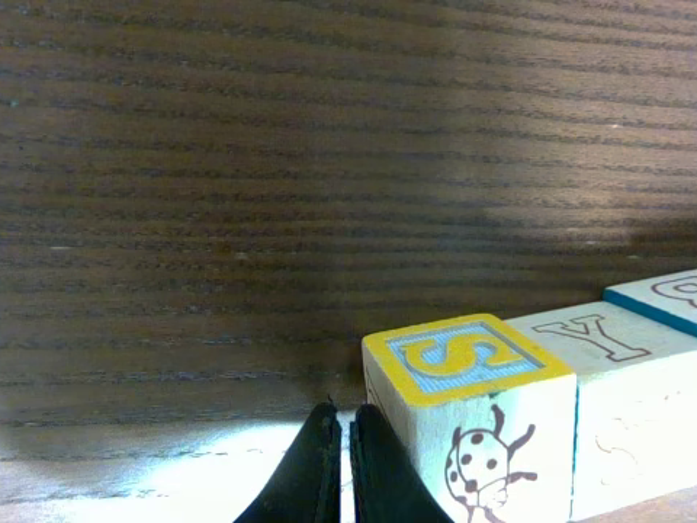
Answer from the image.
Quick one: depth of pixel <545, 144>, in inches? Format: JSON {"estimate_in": 4.0}
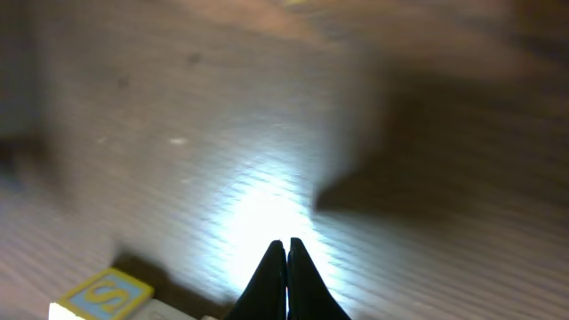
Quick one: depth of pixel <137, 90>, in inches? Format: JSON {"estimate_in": 5.0}
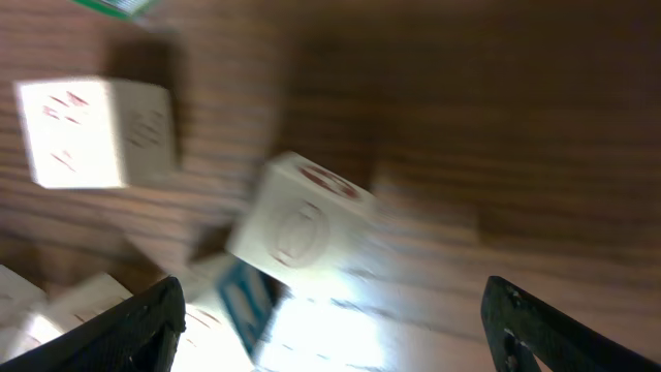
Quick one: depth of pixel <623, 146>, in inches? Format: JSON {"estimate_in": 4.0}
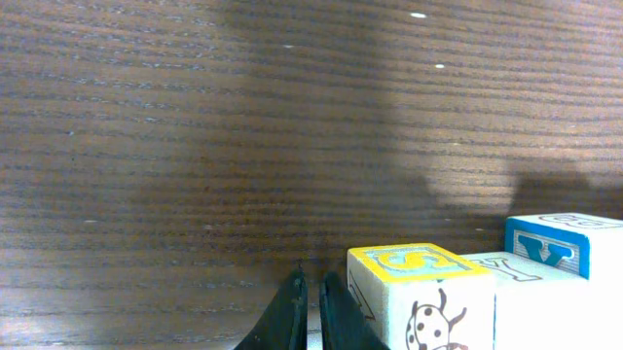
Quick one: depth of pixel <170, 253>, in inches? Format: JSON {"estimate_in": 3.6}
